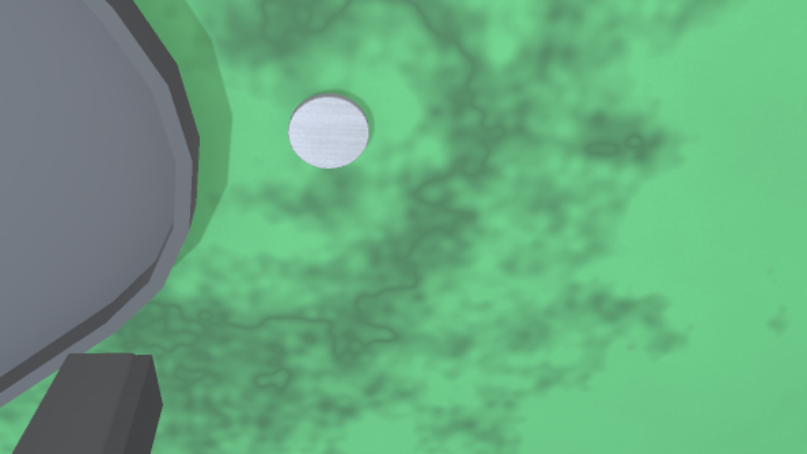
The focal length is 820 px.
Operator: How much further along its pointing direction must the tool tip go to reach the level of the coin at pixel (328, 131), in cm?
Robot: 8.0
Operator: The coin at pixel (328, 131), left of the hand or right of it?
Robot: left
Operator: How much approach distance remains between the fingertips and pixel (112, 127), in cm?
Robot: 7.8
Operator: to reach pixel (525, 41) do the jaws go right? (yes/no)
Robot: yes
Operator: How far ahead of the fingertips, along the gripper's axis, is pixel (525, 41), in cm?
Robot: 8.4
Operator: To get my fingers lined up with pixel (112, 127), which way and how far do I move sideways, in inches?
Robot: left: 2.9
